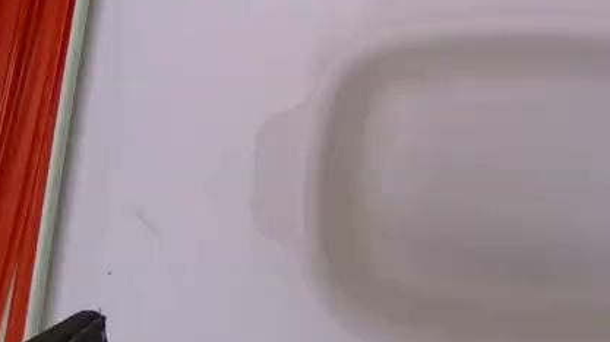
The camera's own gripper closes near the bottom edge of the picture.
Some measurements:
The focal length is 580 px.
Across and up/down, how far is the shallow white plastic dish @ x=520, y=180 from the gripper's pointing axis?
Right by 2.6 in / down by 2.8 in.
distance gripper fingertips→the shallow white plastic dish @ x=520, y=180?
7.8 in.
